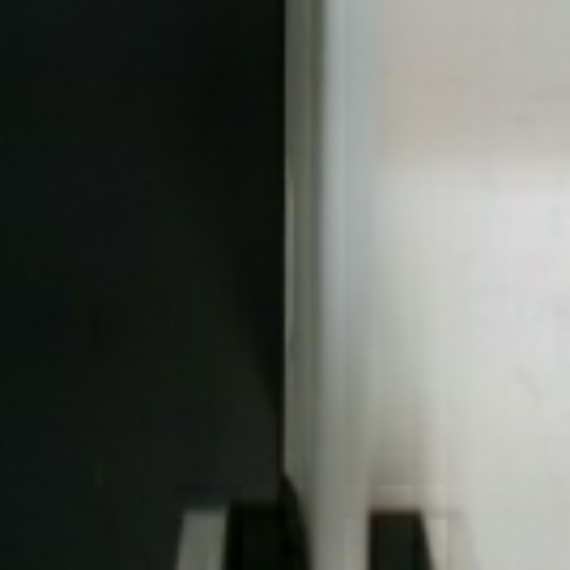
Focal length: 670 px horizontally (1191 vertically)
- Depth reading at pixel (219, 61)?
- 6.7 inches
- Give me the depth of pixel (189, 401).
- 7.4 inches
- what is distance of pixel (133, 6) to the camera
- 6.6 inches
- how far away is pixel (278, 95) from the camera in this shot
- 6.8 inches
- depth from camera for pixel (202, 384)
- 7.3 inches
- What distance is pixel (142, 61) from the camera at?
- 6.7 inches
- Estimate how far from the lens pixel (172, 27) is.
- 6.6 inches
- Quick check: how far is pixel (189, 401) from pixel (133, 6)?
- 2.4 inches
